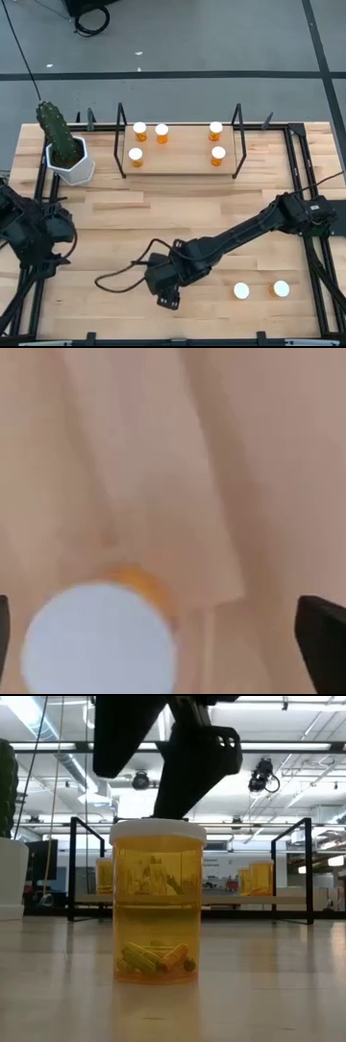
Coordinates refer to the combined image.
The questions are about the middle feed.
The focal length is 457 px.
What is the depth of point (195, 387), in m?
0.183
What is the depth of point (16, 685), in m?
0.202
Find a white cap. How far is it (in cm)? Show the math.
Pixel: (97, 658)
Edges: (28, 690), (172, 628)
Apparent size = √((172 - 28)² + (690 - 628)²) = 157 px
Real size ≈ 4.4 cm
Distance = focal length × real size / apparent size = 457 × 4.4 / 157 = 12.8 cm
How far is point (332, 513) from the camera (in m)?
0.179
